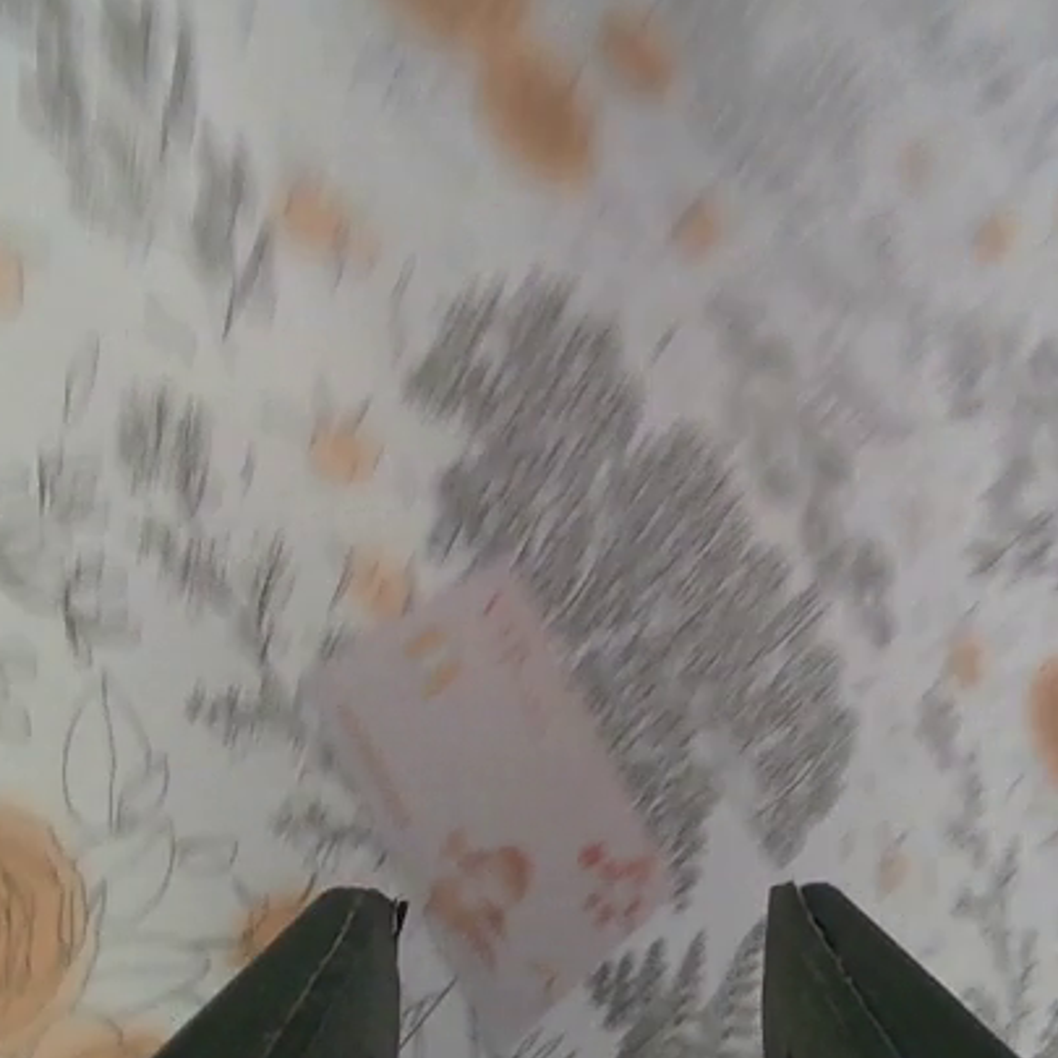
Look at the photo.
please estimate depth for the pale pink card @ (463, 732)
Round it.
0.23 m
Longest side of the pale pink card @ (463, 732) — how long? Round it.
0.08 m
